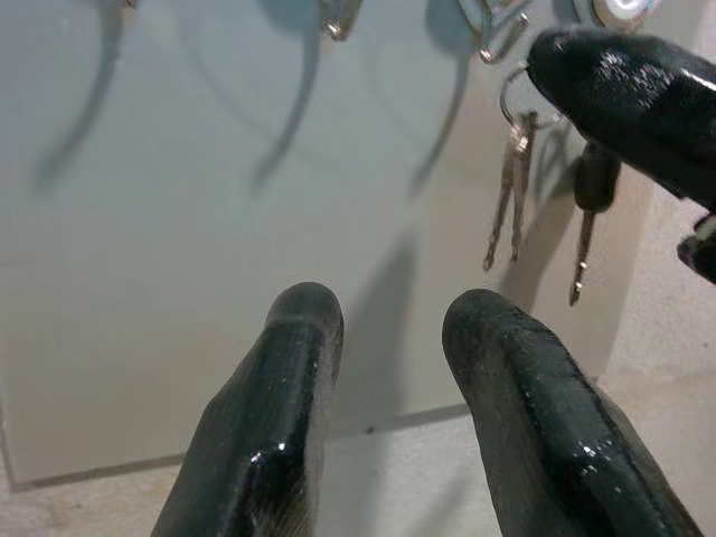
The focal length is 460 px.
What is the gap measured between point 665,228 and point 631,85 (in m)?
0.178

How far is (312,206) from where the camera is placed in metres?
0.175

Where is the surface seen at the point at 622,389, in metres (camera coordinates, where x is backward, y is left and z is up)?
(-0.303, -0.175, -0.082)

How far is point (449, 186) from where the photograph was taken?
19.5 centimetres

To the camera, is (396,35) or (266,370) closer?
(266,370)

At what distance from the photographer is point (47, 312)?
15.4cm

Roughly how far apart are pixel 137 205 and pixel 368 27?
102 millimetres

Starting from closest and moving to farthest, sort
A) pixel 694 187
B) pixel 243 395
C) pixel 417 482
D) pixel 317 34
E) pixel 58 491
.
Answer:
pixel 243 395 → pixel 694 187 → pixel 317 34 → pixel 58 491 → pixel 417 482

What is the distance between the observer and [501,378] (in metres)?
0.072

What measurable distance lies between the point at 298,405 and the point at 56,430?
0.157 meters

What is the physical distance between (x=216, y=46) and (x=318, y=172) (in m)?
0.053

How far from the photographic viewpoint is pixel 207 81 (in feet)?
0.492

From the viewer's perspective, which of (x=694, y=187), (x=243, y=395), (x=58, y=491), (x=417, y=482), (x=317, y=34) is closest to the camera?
(x=243, y=395)

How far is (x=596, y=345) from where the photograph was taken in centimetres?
27.3

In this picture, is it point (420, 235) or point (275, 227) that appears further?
point (420, 235)

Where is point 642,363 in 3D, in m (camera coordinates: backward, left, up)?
(-0.301, -0.187, -0.063)

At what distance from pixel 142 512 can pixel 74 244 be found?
0.123 meters

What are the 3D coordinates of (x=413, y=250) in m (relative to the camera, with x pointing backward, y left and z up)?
(-0.199, -0.023, 0.008)

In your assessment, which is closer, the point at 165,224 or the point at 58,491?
the point at 165,224

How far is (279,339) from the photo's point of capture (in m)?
0.073

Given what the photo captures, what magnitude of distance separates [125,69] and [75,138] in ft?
0.087

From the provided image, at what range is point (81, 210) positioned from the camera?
14.8cm

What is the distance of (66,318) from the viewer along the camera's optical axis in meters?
0.157
